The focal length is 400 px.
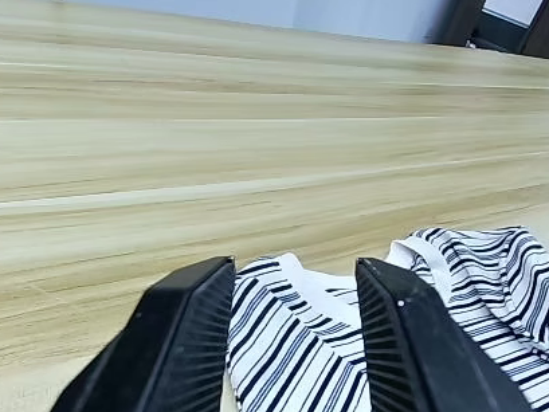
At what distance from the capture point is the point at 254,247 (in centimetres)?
32.6

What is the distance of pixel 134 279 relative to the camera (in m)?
0.276

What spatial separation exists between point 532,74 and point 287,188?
3.548 ft

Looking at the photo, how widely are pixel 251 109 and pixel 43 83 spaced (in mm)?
229

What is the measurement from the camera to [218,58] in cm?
66.7

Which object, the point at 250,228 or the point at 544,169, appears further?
the point at 544,169

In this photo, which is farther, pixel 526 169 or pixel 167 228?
pixel 526 169

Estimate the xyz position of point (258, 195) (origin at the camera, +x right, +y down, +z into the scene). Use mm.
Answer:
(-15, -10, 388)

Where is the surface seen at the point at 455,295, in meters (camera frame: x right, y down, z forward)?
(0.145, 0.072, 0.310)

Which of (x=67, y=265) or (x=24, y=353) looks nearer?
(x=24, y=353)

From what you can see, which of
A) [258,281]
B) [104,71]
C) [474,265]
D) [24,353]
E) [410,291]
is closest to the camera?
[410,291]

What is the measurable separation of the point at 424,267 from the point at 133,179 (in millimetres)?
263

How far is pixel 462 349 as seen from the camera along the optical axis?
5.9 cm

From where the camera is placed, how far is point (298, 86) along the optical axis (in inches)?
25.39

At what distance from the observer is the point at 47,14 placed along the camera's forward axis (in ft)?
2.156

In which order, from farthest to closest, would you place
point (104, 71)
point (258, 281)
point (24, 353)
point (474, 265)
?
point (104, 71)
point (474, 265)
point (258, 281)
point (24, 353)

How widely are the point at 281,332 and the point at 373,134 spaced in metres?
0.377

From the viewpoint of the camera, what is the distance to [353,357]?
24.8 centimetres

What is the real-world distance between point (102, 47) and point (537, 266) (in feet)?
1.946

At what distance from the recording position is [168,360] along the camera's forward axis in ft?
0.199

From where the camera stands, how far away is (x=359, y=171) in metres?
0.469

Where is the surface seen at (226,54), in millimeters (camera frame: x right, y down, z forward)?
(-75, -240, 688)

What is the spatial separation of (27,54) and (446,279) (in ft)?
1.756
